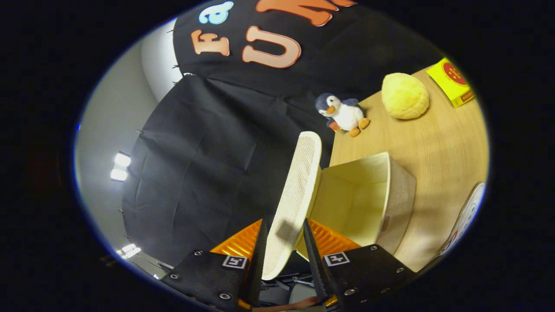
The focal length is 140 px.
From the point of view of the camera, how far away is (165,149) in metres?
0.71

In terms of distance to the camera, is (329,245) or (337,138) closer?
(329,245)

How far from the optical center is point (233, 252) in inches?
3.20

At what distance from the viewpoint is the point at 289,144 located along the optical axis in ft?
3.12

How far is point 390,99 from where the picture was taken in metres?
0.29

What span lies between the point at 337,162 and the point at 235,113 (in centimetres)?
72.2

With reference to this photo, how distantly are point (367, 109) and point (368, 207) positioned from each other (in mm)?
472

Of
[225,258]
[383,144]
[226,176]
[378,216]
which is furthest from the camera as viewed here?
[226,176]

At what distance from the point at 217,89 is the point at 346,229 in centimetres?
118.8

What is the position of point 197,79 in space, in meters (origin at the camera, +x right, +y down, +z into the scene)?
(-0.654, -0.729, 0.773)

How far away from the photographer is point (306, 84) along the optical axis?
69.9 centimetres

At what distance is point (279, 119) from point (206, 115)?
508 mm

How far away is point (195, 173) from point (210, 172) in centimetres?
10.1

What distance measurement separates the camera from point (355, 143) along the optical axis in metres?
0.54

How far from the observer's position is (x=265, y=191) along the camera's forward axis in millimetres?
854

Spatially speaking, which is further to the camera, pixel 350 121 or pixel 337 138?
pixel 337 138

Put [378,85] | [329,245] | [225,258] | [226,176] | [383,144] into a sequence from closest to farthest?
[225,258] < [329,245] < [383,144] < [378,85] < [226,176]

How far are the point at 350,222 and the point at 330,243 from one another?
0.36 metres

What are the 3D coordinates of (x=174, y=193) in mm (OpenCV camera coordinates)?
(-680, 231, 681)

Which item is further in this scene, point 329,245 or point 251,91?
point 251,91

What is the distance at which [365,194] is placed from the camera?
1.246ft

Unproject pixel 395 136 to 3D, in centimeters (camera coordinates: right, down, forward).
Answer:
(36.5, -9.3, 35.0)

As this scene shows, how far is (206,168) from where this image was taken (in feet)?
2.55
